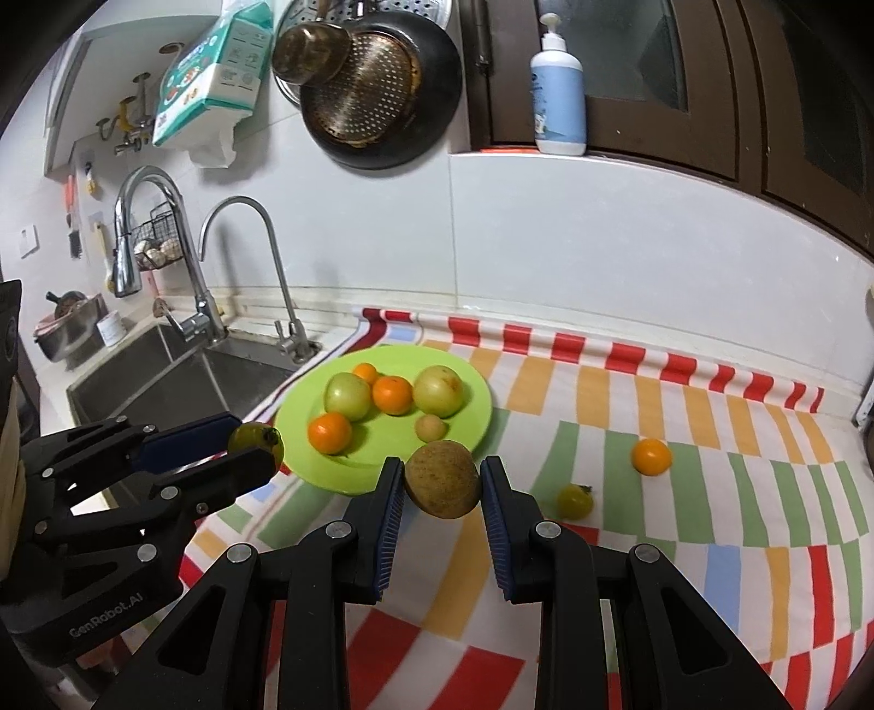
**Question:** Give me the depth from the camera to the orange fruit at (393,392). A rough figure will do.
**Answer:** It's roughly 32 cm from the lens.

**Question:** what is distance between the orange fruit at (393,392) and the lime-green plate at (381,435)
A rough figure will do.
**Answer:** They're about 4 cm apart.

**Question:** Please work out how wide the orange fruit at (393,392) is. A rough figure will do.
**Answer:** Looks like 4 cm.

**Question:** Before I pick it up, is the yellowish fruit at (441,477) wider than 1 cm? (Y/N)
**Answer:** Y

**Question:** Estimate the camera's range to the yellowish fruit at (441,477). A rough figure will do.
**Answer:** Close to 11 cm.

